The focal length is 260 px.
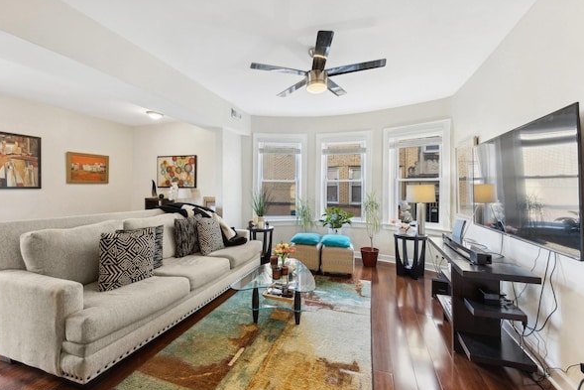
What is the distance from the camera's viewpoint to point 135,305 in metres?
1.83

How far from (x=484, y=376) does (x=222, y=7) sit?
3.33 metres

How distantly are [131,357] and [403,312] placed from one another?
2.49m

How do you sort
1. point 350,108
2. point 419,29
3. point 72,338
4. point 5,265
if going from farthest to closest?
1. point 350,108
2. point 419,29
3. point 5,265
4. point 72,338

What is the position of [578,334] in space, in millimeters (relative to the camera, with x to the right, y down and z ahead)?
(1712, 833, 1545)

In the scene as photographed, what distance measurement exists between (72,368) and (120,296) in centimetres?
45

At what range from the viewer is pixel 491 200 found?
218 centimetres

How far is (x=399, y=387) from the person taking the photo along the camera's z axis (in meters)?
1.68

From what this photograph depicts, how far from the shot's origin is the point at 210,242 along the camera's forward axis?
3164mm

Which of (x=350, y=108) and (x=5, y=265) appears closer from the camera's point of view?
(x=5, y=265)

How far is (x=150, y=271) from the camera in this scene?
7.64ft

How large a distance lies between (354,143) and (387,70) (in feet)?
6.22

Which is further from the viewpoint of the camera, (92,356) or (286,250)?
(286,250)

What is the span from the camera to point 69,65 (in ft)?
6.94

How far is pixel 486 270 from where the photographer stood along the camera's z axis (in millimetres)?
1842

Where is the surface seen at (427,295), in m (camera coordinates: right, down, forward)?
(1.65, 1.21, 3.12)

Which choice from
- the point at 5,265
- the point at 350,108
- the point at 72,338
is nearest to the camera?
the point at 72,338

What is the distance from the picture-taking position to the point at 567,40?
5.31 feet

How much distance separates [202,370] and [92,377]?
0.65m

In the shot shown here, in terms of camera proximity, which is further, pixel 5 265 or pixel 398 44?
pixel 398 44

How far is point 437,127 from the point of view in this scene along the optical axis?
12.9 ft

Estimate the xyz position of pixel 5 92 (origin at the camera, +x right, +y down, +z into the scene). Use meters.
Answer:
(-4.10, -1.47, 3.64)

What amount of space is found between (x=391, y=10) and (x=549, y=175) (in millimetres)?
1610
